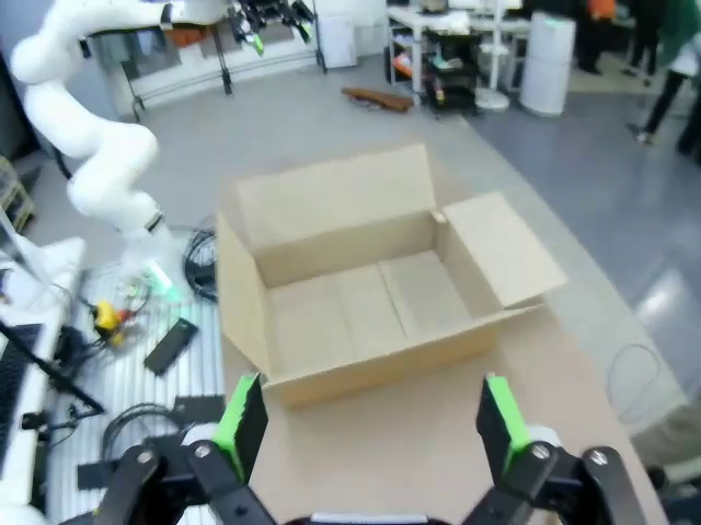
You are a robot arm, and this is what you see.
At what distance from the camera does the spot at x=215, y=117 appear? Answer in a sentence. From the lens, the spot at x=215, y=117 is about 311 centimeters away.
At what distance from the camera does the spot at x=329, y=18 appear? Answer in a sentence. From the lens, the spot at x=329, y=18 is about 322 centimeters away.
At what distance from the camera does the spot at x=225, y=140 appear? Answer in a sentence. From the lens, the spot at x=225, y=140 is about 279 centimeters away.
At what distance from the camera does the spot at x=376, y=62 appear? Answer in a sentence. From the lens, the spot at x=376, y=62 is about 373 centimeters away.
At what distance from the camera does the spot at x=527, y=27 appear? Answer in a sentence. From the lens, the spot at x=527, y=27 is about 254 centimeters away.
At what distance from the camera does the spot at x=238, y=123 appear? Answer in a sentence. From the lens, the spot at x=238, y=123 is about 298 centimeters away.
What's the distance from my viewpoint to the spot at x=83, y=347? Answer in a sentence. Seen from the camera, the spot at x=83, y=347 lies at a depth of 79 centimeters.
